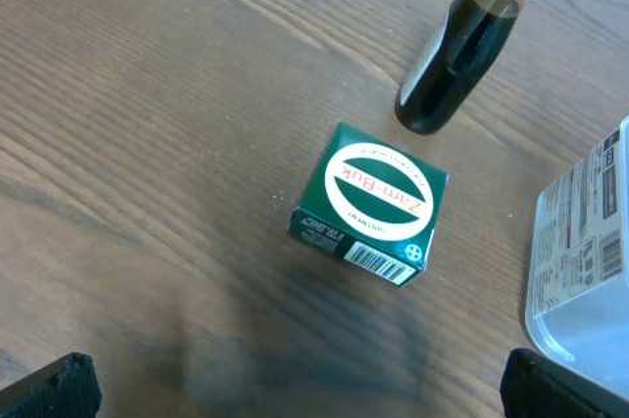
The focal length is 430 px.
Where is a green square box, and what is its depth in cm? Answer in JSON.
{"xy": [367, 210], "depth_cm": 20.0}
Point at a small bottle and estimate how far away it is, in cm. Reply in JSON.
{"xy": [463, 46], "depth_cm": 21.6}
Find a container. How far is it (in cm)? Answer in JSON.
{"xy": [616, 320], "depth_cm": 16.5}
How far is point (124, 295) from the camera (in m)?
0.18
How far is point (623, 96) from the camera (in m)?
0.35
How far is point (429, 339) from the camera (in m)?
0.20
